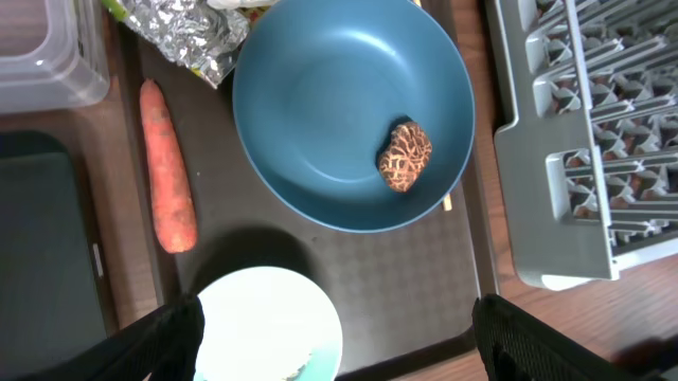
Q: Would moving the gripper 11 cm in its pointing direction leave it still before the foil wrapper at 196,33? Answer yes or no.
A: yes
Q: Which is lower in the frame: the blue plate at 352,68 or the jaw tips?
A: the jaw tips
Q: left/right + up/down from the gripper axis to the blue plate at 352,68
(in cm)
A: 1.0 cm right and 3.4 cm up
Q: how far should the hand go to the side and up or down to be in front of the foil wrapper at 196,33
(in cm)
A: 11.3 cm left and 6.5 cm up
